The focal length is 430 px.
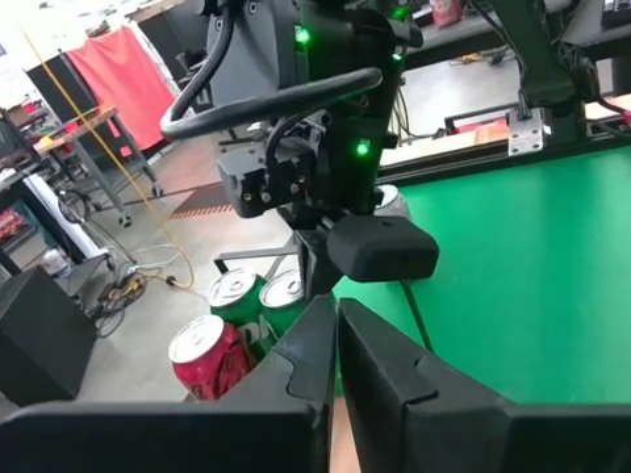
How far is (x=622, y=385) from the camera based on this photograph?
366 mm

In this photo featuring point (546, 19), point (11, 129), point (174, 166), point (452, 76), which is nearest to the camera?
point (546, 19)

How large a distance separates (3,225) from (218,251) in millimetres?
2640

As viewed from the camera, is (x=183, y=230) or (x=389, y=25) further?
(x=183, y=230)

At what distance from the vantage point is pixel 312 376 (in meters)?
0.06

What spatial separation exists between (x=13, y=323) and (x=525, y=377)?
7.567 ft

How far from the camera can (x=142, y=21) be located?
520.7 centimetres

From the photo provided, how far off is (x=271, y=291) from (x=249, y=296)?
3.2 cm

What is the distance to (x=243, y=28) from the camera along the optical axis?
0.22 meters

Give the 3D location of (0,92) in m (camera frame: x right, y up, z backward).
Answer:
(-3.582, 1.638, -4.647)

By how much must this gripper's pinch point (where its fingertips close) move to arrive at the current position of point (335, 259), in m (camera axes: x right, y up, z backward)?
(0.007, 0.006, -0.150)

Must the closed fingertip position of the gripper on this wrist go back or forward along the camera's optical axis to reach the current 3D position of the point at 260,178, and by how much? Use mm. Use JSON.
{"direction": "forward", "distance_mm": 157}

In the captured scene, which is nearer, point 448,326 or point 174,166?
point 448,326

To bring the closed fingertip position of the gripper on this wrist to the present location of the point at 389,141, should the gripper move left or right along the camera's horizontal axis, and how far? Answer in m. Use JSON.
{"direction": "right", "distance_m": 0.046}

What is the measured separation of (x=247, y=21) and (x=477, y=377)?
37.8cm

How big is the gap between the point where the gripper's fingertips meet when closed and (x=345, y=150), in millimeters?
188

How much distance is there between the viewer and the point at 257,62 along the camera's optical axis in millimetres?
217

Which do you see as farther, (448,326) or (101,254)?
(101,254)

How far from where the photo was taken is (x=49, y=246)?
3.39 m

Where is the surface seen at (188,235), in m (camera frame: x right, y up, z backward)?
(-0.992, 0.005, -3.276)

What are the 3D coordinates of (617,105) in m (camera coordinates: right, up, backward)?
(0.488, 0.212, -0.707)

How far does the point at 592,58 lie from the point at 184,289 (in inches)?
91.77

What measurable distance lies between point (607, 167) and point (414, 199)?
0.28 m

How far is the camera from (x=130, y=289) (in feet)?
9.39

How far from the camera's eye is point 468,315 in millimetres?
492

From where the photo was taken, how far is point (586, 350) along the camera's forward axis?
1.328ft

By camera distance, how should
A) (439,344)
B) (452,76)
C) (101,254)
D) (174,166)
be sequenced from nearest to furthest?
(439,344)
(101,254)
(452,76)
(174,166)
